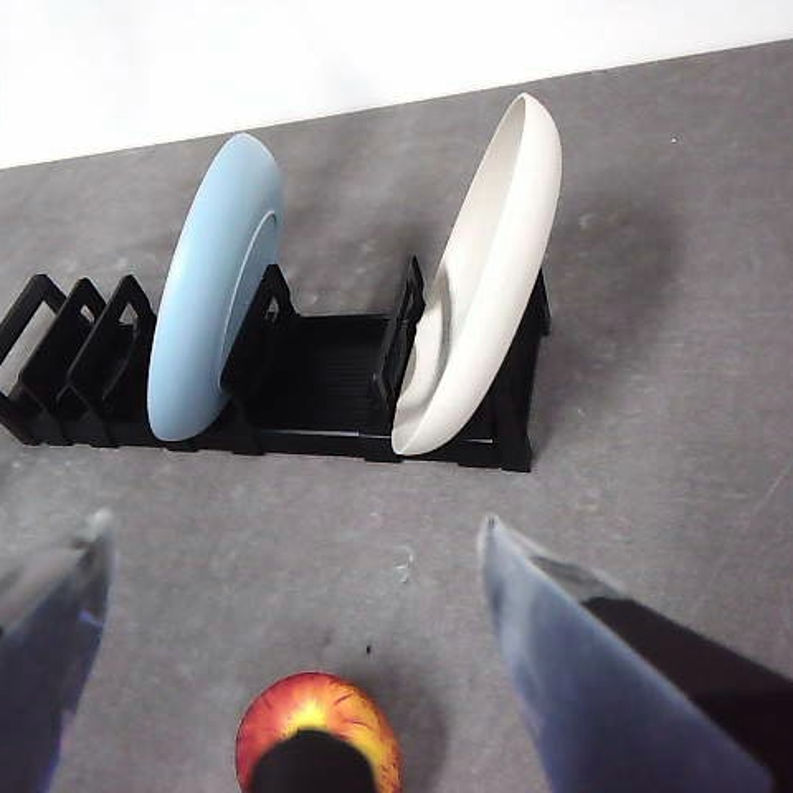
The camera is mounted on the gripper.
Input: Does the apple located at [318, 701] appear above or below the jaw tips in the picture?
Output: below
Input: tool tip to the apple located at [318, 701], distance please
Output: about 228 millimetres
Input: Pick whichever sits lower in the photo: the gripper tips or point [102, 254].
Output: the gripper tips
